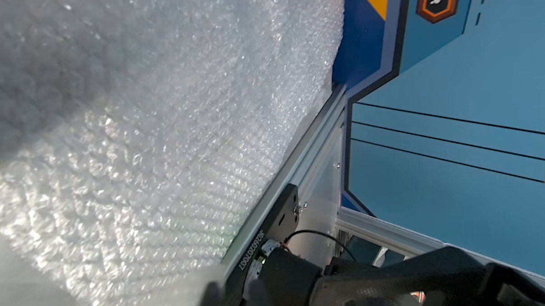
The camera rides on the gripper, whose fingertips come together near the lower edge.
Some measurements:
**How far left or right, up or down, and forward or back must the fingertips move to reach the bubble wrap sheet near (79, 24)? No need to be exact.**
Left 6 cm, up 7 cm and forward 6 cm.

